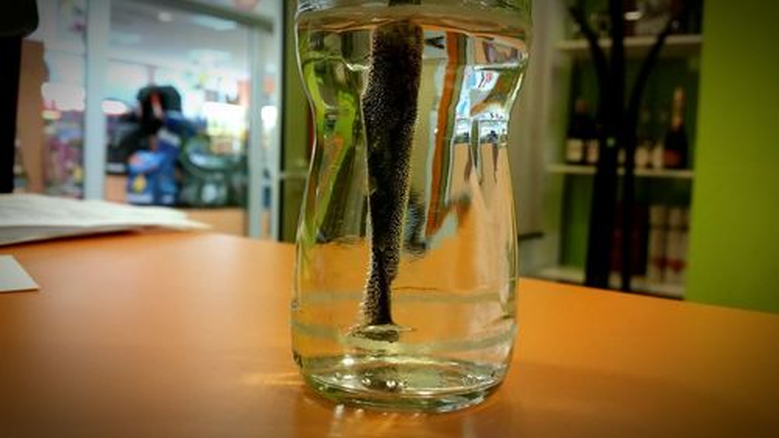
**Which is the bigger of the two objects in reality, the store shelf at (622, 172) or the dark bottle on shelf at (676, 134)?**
the store shelf

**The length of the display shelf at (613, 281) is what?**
approximately 2.0 feet

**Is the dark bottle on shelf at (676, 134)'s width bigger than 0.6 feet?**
no

